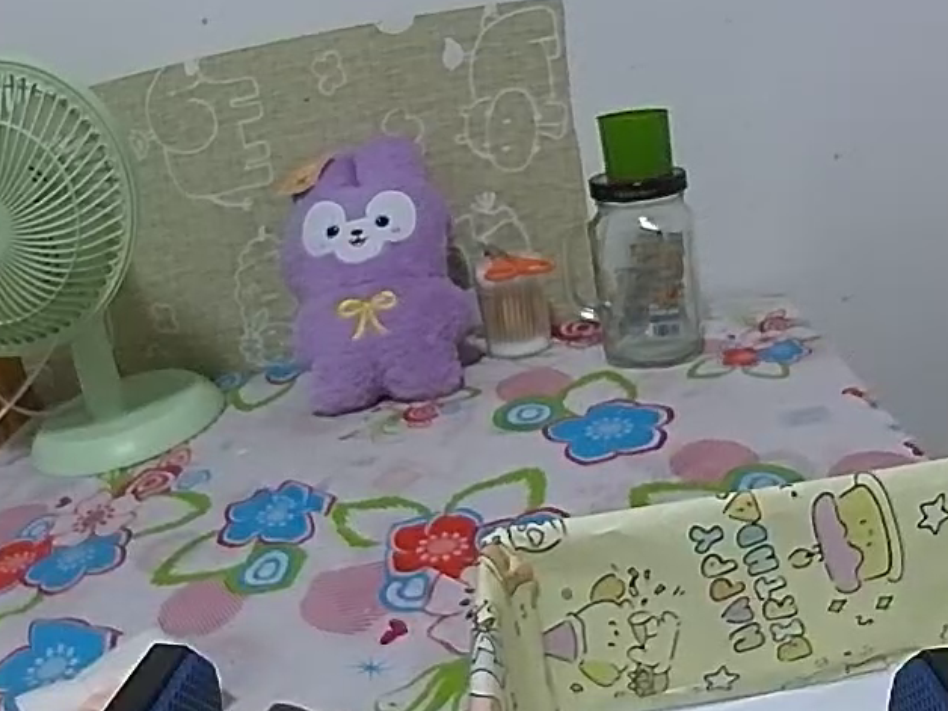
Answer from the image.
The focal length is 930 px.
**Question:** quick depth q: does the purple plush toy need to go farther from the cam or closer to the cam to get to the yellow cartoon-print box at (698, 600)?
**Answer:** closer

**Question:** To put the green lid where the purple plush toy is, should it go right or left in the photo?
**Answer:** left

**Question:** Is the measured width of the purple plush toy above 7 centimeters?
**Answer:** yes

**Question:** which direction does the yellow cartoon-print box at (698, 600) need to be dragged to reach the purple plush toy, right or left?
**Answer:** left

